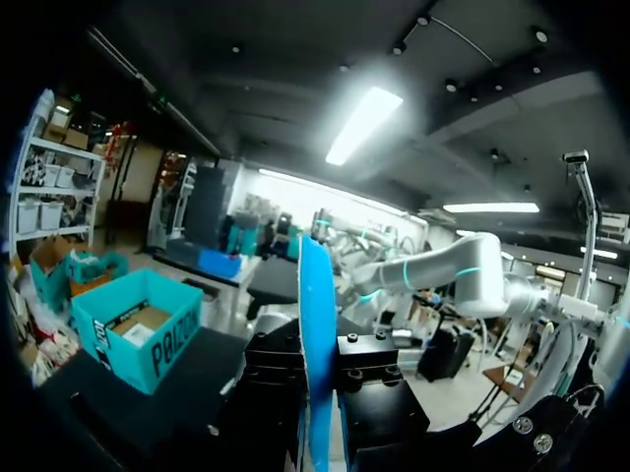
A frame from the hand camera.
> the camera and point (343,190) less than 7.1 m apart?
Yes.
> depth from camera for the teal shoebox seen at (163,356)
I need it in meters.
0.36 m.
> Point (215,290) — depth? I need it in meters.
1.72 m.
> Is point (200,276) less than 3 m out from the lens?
Yes.
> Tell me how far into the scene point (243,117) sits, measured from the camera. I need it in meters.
3.47 m.
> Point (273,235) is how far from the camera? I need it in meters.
4.90 m.
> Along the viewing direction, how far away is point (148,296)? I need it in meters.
0.62 m.
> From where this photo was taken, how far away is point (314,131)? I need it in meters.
3.48 m.
